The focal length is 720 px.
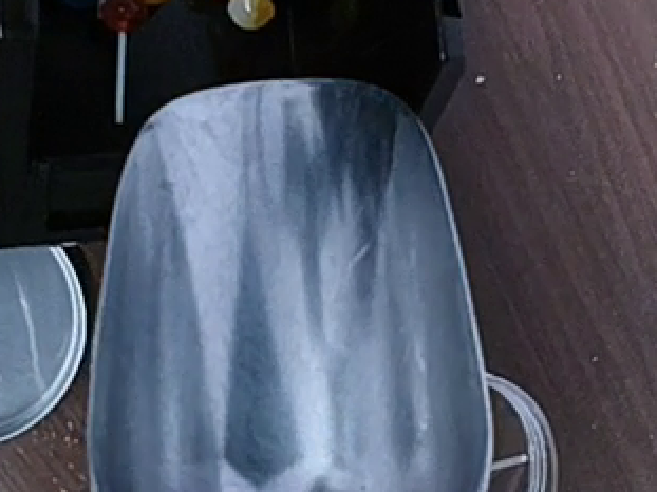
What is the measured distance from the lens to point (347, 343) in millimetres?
120

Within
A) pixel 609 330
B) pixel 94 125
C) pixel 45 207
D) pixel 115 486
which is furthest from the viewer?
pixel 609 330

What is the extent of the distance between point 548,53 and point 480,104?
0.186 feet

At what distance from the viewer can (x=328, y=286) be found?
4.91 inches

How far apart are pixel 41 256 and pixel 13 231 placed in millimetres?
74

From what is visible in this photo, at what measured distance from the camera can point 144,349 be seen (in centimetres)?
11.1

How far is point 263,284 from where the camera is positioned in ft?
0.409

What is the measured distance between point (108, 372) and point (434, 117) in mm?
126

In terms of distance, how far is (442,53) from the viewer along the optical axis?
7.44 inches

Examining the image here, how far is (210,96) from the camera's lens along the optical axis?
135 millimetres

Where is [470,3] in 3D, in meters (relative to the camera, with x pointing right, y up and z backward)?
(0.068, 0.116, -0.326)

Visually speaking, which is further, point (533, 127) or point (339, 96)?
point (533, 127)

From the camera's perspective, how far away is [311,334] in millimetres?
121

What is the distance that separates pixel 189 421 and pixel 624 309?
325mm

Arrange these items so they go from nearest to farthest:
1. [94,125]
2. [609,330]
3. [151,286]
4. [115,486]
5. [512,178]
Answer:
[115,486]
[151,286]
[94,125]
[512,178]
[609,330]

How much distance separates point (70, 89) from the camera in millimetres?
212

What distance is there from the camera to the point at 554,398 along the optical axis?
0.353 metres

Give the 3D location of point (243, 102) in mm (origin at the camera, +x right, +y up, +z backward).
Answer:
(-16, 28, -135)

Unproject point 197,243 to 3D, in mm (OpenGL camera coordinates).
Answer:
(-23, 0, -126)

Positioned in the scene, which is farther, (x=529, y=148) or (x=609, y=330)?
(x=609, y=330)

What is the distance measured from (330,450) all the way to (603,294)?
0.296 meters

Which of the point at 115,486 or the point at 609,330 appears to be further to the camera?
the point at 609,330

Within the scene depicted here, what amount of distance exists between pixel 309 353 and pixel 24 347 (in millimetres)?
158
